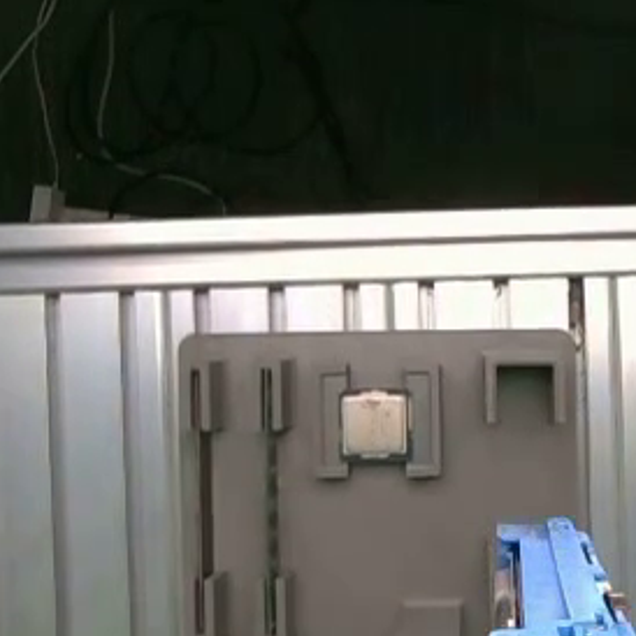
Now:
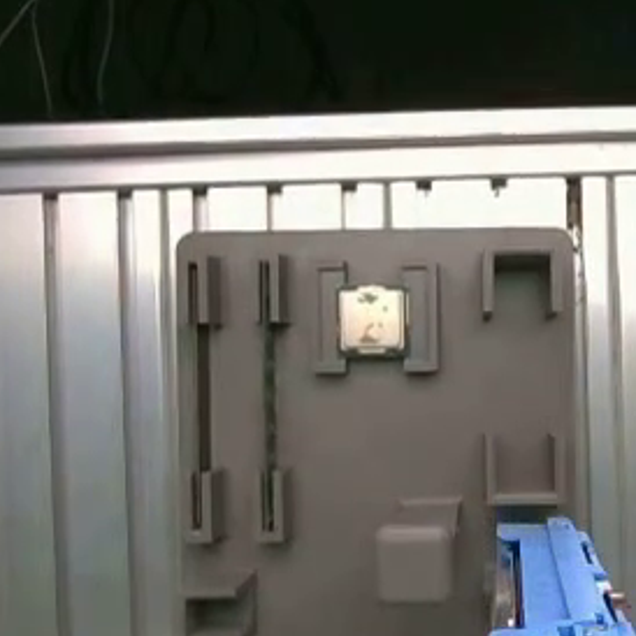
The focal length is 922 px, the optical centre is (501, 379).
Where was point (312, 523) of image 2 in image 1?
[314, 625]
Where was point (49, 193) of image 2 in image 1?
[51, 293]
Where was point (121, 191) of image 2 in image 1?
[123, 291]
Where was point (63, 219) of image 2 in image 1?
[65, 319]
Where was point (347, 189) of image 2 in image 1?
[349, 289]
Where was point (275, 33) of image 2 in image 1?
[275, 70]
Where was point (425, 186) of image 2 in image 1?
[428, 287]
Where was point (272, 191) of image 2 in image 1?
[274, 291]
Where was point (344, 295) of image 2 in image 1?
[347, 400]
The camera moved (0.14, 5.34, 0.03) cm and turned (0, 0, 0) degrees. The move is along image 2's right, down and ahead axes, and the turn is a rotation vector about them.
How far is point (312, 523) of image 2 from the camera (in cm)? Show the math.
In image 1: (314, 625)
Lens distortion: small
Corrected for the turn = (314, 625) rotated by (0, 0, 0) degrees = (314, 625)
Disparity in y = 625 - 523 = 102 px
Pixels from centre = 625 - 379 = 246 px
Depth = (focal length * move down - pixels from centre * move ahead) / disparity = (922 * 5.34 - 246 * 0.03) / 102 = (4923.48 - 7.38) / 102 = 4916.1 / 102 = 48.2 cm
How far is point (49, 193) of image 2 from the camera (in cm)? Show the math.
In image 1: (51, 293)
Lens distortion: small
Corrected for the turn = (51, 293) rotated by (0, 0, 0) degrees = (51, 293)
Disparity in y = 293 - 193 = 100 px
Pixels from centre = 293 - 379 = -86 px
Depth = (focal length * move down - pixels from centre * move ahead) / disparity = (922 * 5.34 - (-86) * 0.03) / 100 = (4923.48 - (-2.58)) / 100 = 4926.06 / 100 = 49.3 cm
